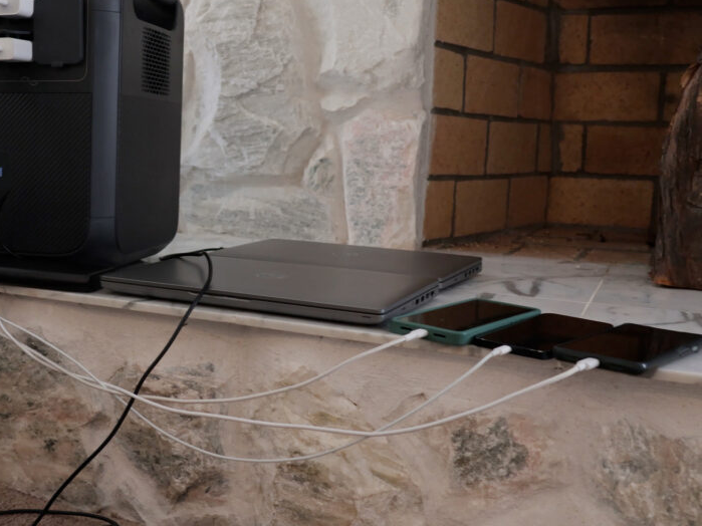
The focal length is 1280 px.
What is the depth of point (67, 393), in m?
1.471
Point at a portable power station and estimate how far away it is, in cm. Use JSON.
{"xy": [23, 117], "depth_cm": 141.8}
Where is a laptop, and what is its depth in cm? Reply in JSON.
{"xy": [302, 279], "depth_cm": 140.3}
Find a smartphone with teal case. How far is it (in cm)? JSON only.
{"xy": [461, 319], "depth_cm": 126.4}
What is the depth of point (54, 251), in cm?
142.0
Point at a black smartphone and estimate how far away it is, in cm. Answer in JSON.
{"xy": [541, 333], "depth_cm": 123.5}
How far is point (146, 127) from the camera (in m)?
1.466
